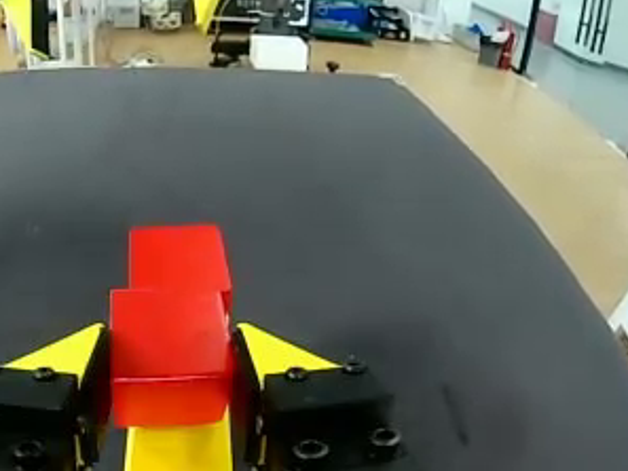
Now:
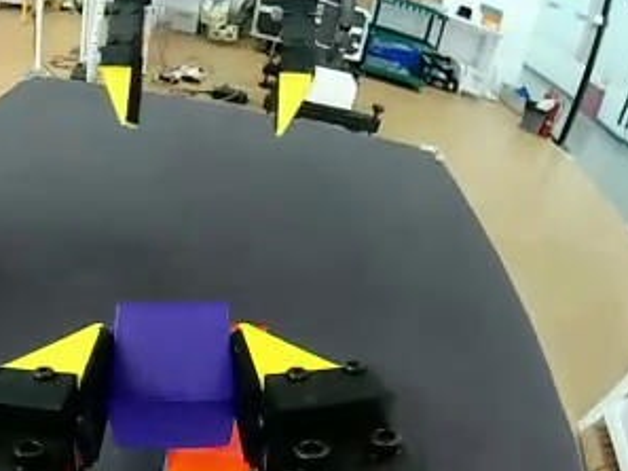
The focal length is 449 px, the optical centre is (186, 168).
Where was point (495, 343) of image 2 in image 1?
[501, 245]
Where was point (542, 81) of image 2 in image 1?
[492, 16]
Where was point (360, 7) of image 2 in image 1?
out of view
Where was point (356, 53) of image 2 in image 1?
[302, 18]
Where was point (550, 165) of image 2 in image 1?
[516, 94]
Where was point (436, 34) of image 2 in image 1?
out of view
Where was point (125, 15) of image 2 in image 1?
out of view
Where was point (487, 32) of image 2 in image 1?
out of view
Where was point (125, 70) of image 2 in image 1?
out of view
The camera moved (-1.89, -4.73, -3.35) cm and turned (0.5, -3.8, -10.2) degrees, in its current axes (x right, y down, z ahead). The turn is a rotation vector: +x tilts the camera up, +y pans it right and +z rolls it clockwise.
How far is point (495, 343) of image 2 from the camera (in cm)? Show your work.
In image 1: (501, 245)
Lens distortion: too large to triangulate
Depth by eye ≈ 32.2 cm
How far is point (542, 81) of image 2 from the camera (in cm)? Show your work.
In image 1: (492, 16)
Lens distortion: too large to triangulate
Depth by eye ≈ 360.2 cm
